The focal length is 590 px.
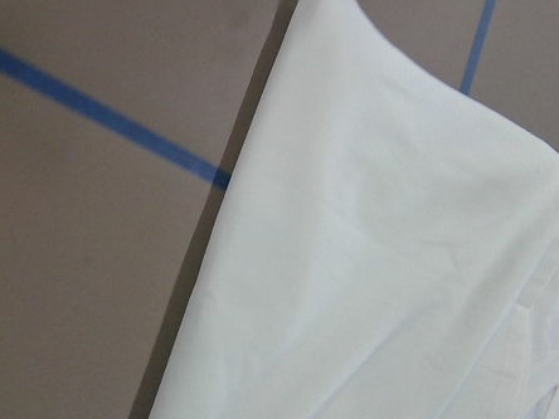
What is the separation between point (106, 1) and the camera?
0.271m

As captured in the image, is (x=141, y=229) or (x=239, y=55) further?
(x=239, y=55)

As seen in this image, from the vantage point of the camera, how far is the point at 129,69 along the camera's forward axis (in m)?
0.277

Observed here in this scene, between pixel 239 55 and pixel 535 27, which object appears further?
pixel 535 27

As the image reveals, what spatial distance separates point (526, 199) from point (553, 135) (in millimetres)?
64

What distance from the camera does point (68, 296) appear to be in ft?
0.853

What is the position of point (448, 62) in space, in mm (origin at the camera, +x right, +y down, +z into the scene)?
(116, -101, 408)

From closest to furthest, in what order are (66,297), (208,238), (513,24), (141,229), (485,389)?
(66,297), (141,229), (208,238), (485,389), (513,24)

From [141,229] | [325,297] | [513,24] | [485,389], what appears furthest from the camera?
[513,24]

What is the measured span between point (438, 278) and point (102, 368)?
22.8 cm

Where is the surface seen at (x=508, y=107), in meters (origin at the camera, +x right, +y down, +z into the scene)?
(0.169, -0.076, 0.445)

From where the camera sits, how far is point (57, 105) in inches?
10.14

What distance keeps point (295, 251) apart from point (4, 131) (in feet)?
0.538

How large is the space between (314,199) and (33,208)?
0.508ft

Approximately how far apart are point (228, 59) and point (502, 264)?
255 millimetres

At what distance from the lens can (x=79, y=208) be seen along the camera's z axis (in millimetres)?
264

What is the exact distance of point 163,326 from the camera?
287 mm

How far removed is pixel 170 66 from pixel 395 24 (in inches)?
6.49

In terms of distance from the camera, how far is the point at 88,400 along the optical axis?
264 millimetres

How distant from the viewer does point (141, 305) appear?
28.0cm

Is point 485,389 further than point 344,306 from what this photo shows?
Yes

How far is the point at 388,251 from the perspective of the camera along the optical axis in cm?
37.1

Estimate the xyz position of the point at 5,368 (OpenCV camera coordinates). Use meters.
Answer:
(-0.117, 0.068, 0.244)
